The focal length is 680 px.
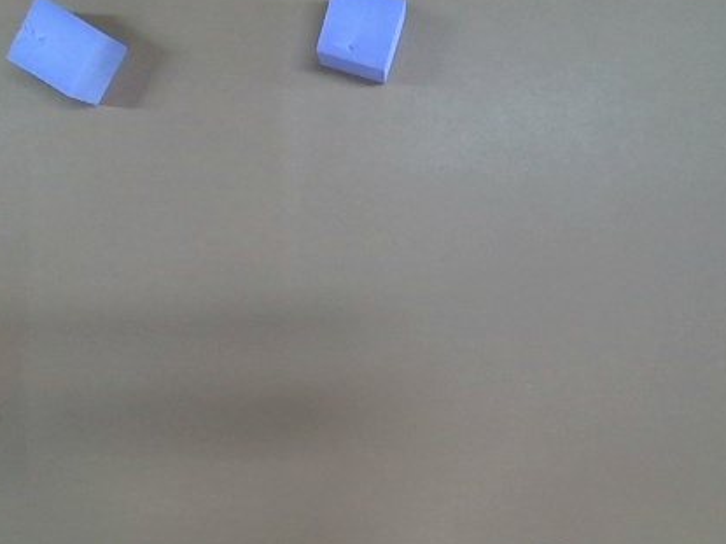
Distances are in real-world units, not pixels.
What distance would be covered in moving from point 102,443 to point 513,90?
20.64 inches

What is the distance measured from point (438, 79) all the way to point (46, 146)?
369 millimetres

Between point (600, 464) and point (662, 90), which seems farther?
point (600, 464)

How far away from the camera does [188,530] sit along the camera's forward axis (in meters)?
0.68

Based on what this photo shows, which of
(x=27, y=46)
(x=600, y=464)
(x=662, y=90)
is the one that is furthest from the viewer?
(x=600, y=464)

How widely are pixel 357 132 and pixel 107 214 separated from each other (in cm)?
24.8

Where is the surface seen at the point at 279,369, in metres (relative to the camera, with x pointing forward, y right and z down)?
(0.658, -0.082, 0.096)

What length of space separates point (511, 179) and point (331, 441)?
0.31m

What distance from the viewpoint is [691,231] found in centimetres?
62.9

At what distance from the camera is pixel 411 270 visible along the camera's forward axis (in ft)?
2.11

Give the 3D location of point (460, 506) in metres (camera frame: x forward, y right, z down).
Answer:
(0.666, 0.099, 0.237)

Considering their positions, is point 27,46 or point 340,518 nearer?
point 27,46

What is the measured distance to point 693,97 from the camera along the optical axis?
24.25 inches

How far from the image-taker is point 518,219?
634 mm

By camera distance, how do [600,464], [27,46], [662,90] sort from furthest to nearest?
[600,464] > [662,90] > [27,46]

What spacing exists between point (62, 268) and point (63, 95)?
161 mm

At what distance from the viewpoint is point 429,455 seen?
662 millimetres

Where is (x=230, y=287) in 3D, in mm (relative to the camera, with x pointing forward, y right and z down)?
(652, -127, 16)

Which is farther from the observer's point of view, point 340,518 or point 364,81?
point 340,518

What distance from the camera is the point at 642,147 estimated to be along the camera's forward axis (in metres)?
0.62

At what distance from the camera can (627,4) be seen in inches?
24.02

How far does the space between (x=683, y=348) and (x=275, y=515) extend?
17.13 inches

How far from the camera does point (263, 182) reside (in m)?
0.64
